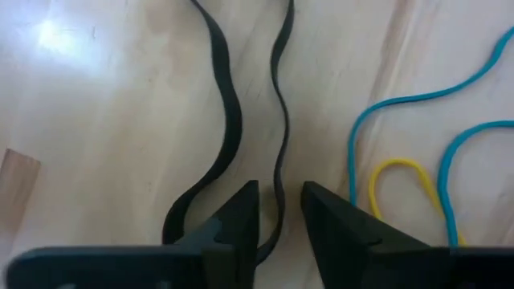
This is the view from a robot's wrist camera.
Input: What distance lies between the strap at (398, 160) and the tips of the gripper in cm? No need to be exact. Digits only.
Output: 5
